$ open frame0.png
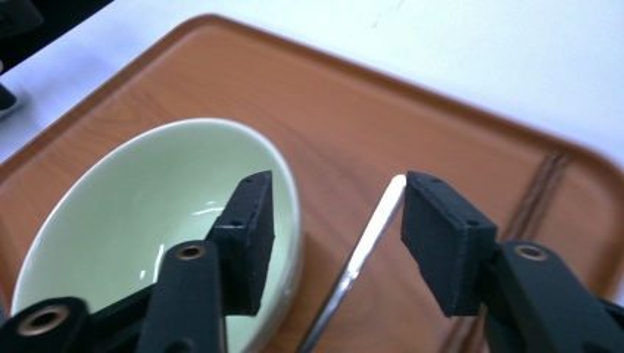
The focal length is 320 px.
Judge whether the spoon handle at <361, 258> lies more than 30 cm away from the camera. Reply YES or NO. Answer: NO.
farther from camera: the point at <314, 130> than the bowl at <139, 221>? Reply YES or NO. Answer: YES.
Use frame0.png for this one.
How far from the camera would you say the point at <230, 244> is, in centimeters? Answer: ~7.1 cm.
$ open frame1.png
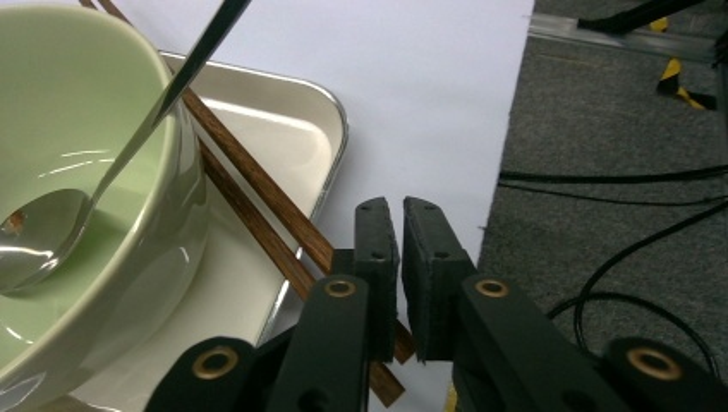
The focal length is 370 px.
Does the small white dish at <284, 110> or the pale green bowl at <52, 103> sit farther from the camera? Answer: The small white dish.
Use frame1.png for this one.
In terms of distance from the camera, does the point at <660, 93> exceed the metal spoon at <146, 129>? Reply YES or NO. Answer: YES.
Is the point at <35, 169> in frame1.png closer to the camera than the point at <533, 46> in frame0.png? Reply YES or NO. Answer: YES.
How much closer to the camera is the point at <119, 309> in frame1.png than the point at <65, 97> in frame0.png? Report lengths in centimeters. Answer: 24.6 cm.
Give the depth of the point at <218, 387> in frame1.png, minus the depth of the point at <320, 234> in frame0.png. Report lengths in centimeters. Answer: -13.0 cm.
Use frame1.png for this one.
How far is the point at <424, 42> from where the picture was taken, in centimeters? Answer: ~18.7 cm.
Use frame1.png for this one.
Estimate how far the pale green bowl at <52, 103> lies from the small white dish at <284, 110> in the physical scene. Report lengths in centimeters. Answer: ~8.4 cm.
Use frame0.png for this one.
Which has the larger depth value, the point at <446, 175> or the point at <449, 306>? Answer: The point at <446, 175>.
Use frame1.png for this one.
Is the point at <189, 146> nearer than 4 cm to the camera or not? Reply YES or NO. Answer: NO.
